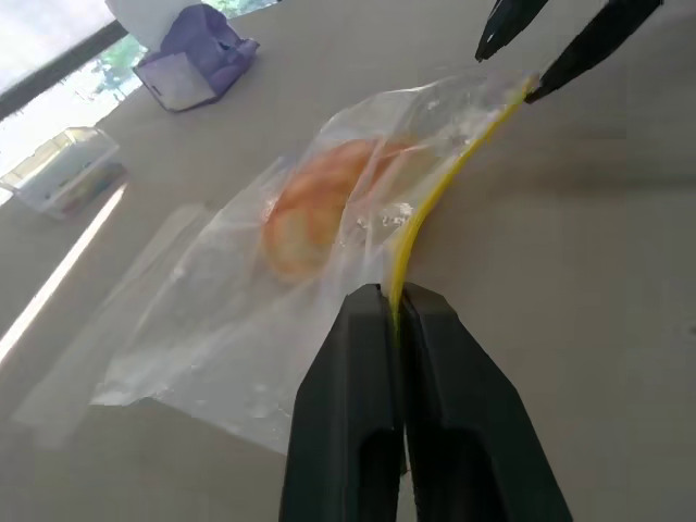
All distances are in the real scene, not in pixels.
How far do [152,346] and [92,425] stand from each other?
0.155 ft

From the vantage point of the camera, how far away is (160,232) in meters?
0.330

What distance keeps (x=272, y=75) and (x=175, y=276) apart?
29.6 cm

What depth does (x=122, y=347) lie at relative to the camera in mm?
252

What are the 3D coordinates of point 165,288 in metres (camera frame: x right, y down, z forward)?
(-0.114, 0.014, 0.271)

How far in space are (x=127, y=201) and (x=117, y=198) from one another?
22 millimetres

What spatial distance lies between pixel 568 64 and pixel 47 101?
855mm

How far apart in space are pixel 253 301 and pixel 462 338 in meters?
0.168

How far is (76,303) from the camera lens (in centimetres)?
30.9

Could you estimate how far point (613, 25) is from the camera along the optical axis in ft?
0.589

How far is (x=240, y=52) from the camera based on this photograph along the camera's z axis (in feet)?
1.655

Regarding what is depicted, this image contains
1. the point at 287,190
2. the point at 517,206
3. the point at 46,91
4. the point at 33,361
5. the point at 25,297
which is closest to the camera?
the point at 517,206

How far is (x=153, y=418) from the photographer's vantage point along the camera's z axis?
203 mm

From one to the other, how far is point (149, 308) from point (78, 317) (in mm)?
70

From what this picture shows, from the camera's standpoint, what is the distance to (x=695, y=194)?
0.553ft

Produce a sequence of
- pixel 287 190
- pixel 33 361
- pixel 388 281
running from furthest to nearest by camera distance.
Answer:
pixel 33 361 → pixel 287 190 → pixel 388 281

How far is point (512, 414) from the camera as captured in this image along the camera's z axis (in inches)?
2.47

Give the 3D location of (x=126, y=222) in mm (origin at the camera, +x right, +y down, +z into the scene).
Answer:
(-189, -38, 368)

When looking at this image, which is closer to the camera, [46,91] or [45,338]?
[45,338]

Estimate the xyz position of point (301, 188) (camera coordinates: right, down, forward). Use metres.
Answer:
(-0.024, -0.042, 0.230)

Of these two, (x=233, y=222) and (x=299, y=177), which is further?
(x=233, y=222)

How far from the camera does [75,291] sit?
32.2 cm

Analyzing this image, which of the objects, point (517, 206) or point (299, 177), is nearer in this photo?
point (517, 206)
